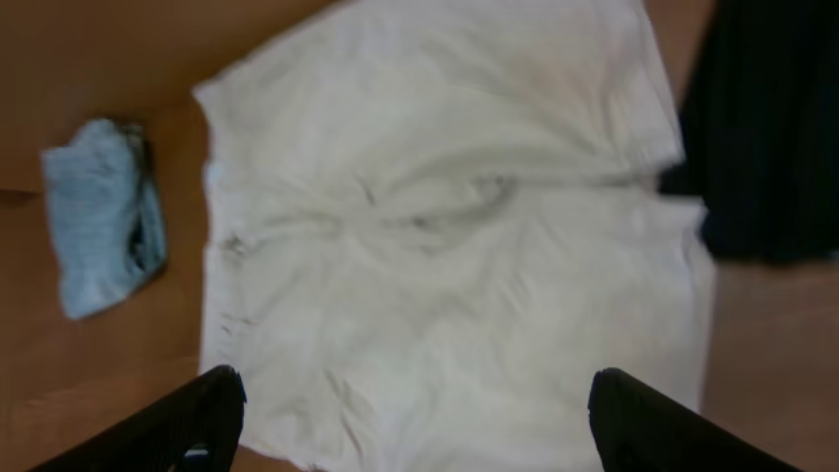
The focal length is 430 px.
The black garment located at (758, 168) lies ahead of the gripper tips, along the gripper axis, by 20.4 centimeters.
In the left-right direction, the black garment located at (758, 168) is displaced from the claw by 22.7 centimeters right.
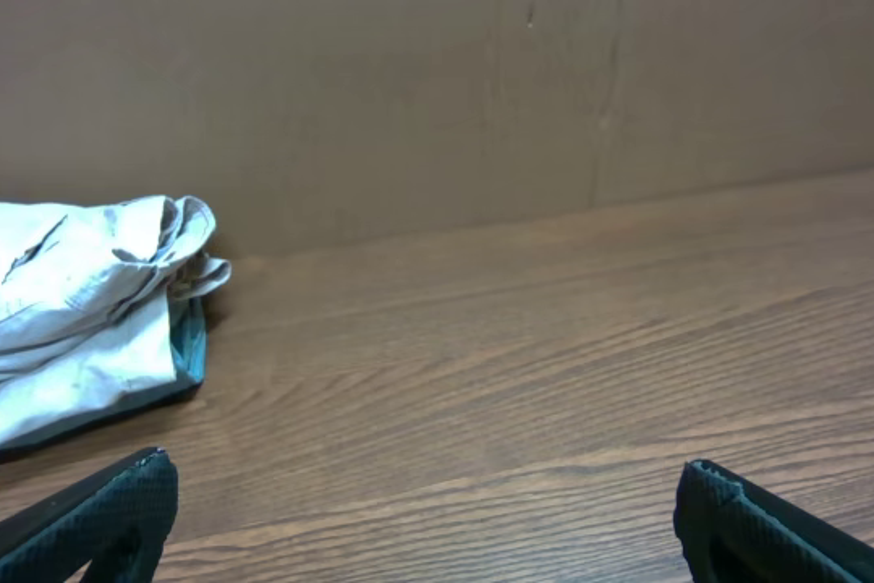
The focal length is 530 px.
The cloth located at (5, 305) lies ahead of the gripper tips, along the gripper axis, by 20.4 centimeters.
In the left-right direction, the cloth located at (5, 305) is displaced from the claw by 25.4 centimeters left.
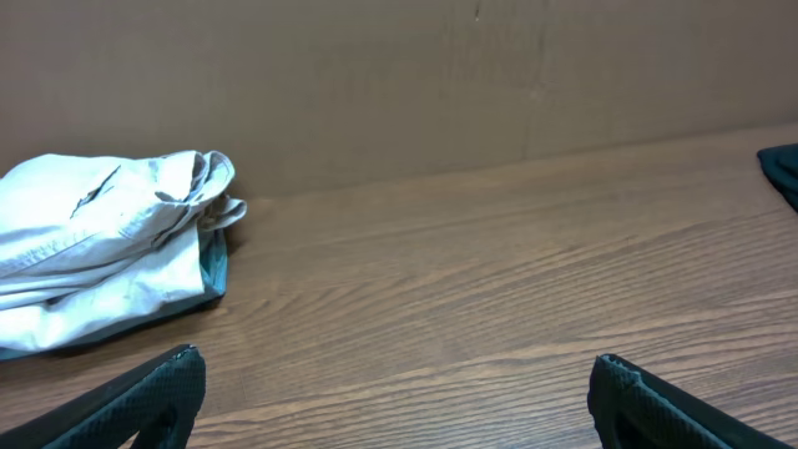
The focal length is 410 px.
The cloth located at (112, 216) lies ahead of the gripper tips, along the gripper axis, by 21.7 centimeters.
In the left-right direction, the cloth located at (112, 216) is displaced from the claw by 22.8 centimeters left.
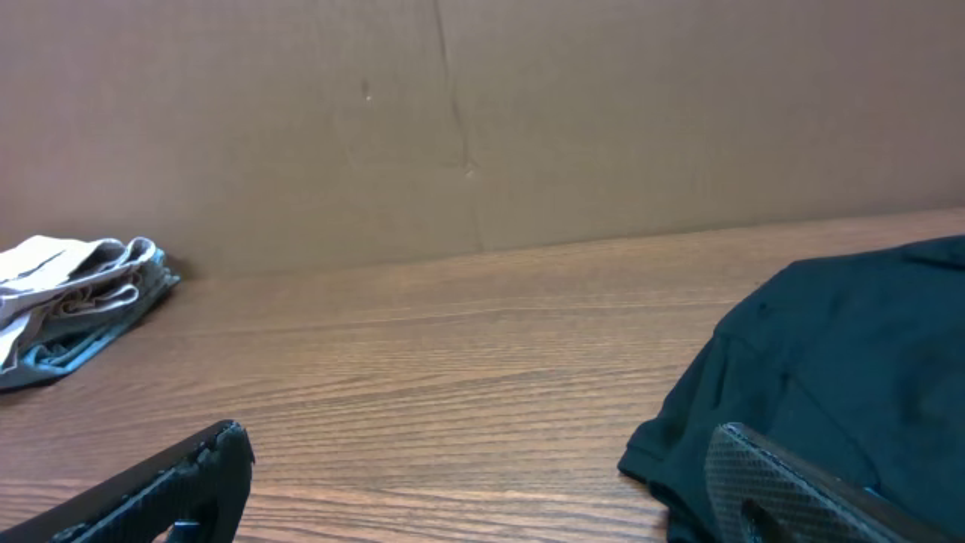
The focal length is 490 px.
The black garment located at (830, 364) lies ahead of the gripper tips, along the gripper axis, by 19.3 centimeters.
In the left-right direction, the black garment is displaced from the claw by 22.9 centimeters right.
